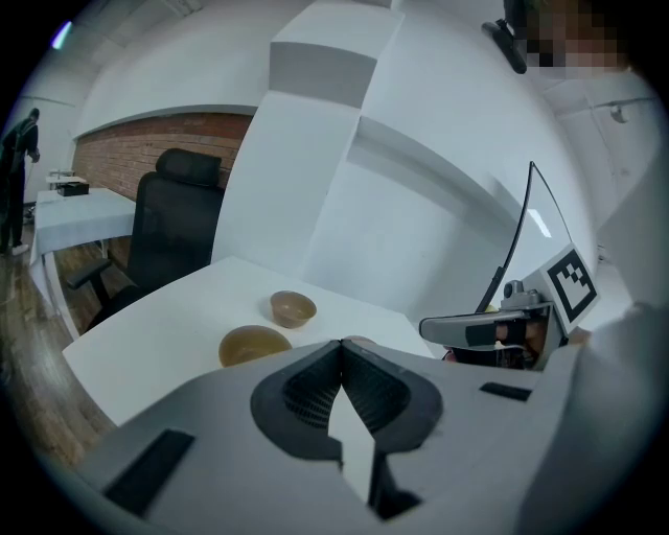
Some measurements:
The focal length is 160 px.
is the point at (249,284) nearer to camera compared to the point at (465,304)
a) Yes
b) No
a) Yes

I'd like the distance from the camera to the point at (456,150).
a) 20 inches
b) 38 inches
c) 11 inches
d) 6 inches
a) 20 inches

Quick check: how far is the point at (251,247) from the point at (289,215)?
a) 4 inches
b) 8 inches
b) 8 inches

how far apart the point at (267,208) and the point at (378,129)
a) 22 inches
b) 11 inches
a) 22 inches

